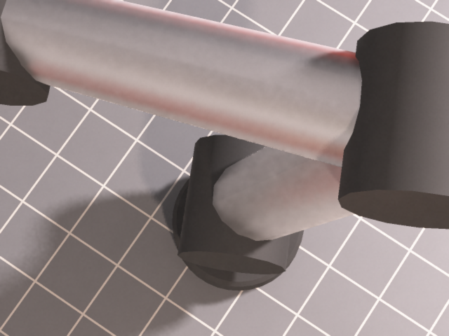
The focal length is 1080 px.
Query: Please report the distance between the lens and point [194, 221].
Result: 90.4 centimetres
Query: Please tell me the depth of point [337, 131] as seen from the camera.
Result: 64.2 centimetres
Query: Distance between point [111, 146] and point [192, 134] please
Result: 7.9 centimetres
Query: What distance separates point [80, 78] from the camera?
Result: 74.4 centimetres
